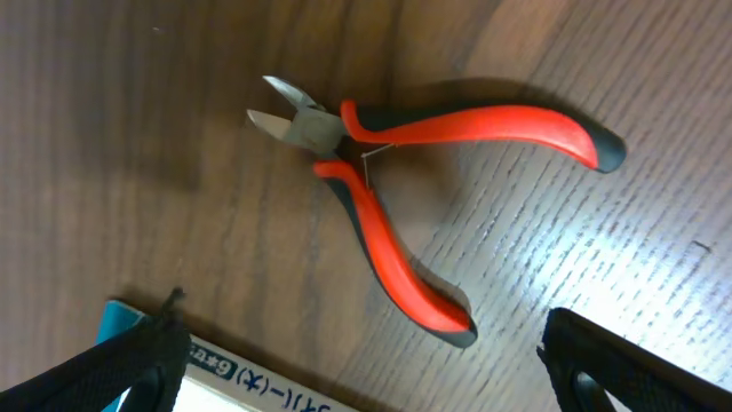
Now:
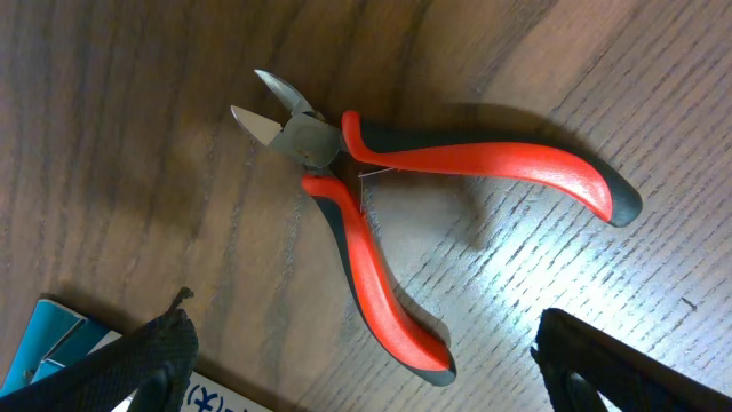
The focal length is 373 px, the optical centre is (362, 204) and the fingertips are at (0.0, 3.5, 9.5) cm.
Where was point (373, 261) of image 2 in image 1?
[387, 235]
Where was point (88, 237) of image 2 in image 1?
[141, 243]
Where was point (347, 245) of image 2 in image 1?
[359, 222]
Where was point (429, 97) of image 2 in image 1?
[416, 79]
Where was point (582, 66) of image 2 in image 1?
[550, 33]
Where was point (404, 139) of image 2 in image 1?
[396, 116]
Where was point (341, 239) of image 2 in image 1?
[354, 217]
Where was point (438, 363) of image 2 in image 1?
[458, 325]
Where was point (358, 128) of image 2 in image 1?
[355, 113]
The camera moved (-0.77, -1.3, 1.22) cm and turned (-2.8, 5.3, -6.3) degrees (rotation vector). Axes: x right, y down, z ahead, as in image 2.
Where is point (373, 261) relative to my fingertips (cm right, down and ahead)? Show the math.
Same point in image 1: (387, 235)
Lens distortion: small
Corrected for the turn = (387, 235) rotated by (2.8, -5.3, 6.3) degrees = (350, 217)
Disparity in y = 217 - 261 = -44 px
Pixels from centre = 217 - 204 = 13 px
Depth = (focal length * move down - pixels from centre * move ahead) / disparity = (373 * (-1.3) - 13 * 1.22) / (-44) = (-484.9 - 15.86) / (-44) = -500.76 / (-44) = 11.4 cm
Right of the camera = (x - centre x) * depth / focal length = (373 - 362) * 11.4 / 373 = 0.3 cm
Down from the camera = (y - centre y) * depth / focal length = (261 - 204) * 11.4 / 373 = 1.7 cm
From the fingertips = (right, down, depth) - fingertips = (0.3, 1.7, 11.4) - (0.0, 3.5, 9.5) = (0.3, -1.8, 1.9) cm
Would closing now pinch that exact spot? no
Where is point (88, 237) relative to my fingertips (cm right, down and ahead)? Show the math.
Same point in image 1: (141, 243)
Lens distortion: small
Corrected for the turn = (141, 243) rotated by (2.8, -5.3, 6.3) degrees = (90, 199)
Disparity in y = 199 - 237 = -38 px
Pixels from centre = 199 - 204 = -5 px
Depth = (focal length * move down - pixels from centre * move ahead) / disparity = (373 * (-1.3) - (-5) * 1.22) / (-38) = (-484.9 - (-6.1)) / (-38) = -478.8 / (-38) = 12.6 cm
Right of the camera = (x - centre x) * depth / focal length = (88 - 362) * 12.6 / 373 = -9.3 cm
Down from the camera = (y - centre y) * depth / focal length = (237 - 204) * 12.6 / 373 = 1.1 cm
From the fingertips = (right, down, depth) - fingertips = (-9.3, 1.1, 12.6) - (0.0, 3.5, 9.5) = (-9.3, -2.4, 3.1) cm
Would closing now pinch that exact spot? no
